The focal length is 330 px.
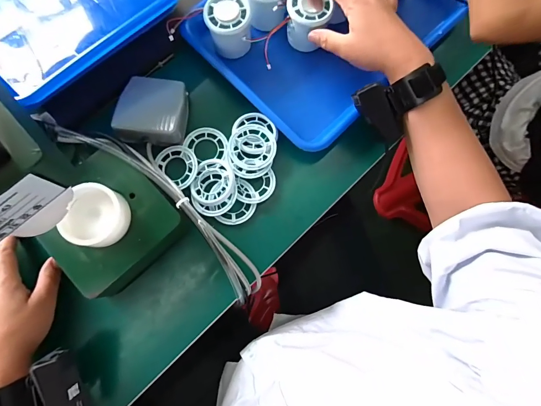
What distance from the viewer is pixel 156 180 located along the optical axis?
1.157 feet

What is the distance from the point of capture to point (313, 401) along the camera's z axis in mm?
273

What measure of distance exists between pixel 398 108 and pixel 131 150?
30.5 centimetres

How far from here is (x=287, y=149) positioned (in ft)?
1.441

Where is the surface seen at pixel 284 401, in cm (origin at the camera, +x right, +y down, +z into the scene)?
(1.2, 17.5, 28.7)

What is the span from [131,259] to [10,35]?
44.5 centimetres

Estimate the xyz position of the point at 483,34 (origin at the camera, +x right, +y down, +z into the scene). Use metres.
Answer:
(0.228, -0.180, 0.348)

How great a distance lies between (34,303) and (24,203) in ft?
0.736

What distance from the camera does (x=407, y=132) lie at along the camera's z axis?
37.8cm

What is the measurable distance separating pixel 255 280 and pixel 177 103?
23.3 centimetres

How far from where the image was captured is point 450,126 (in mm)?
351

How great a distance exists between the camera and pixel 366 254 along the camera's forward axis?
2.055ft

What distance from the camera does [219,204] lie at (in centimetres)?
39.4

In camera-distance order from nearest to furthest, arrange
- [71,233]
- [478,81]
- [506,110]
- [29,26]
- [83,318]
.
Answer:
[71,233], [83,318], [29,26], [506,110], [478,81]

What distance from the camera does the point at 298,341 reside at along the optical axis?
347 mm

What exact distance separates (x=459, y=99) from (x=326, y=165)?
0.451 meters

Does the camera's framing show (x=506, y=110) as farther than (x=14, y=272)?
Yes

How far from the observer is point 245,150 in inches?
15.72

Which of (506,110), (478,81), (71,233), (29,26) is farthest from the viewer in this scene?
(478,81)

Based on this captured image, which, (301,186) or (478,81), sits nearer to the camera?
(301,186)

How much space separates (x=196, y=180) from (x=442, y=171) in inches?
11.05

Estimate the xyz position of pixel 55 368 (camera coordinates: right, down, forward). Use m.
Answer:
(-0.196, 0.150, 0.296)

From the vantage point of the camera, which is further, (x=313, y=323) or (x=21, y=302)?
(x=313, y=323)
